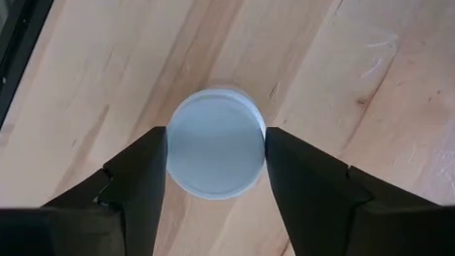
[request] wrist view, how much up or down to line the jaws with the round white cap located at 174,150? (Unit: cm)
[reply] 0.3 centimetres down.
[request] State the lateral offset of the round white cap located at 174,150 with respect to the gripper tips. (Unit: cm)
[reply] 1.7 centimetres left.
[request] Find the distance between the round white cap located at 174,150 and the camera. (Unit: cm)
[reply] 11.1 centimetres.
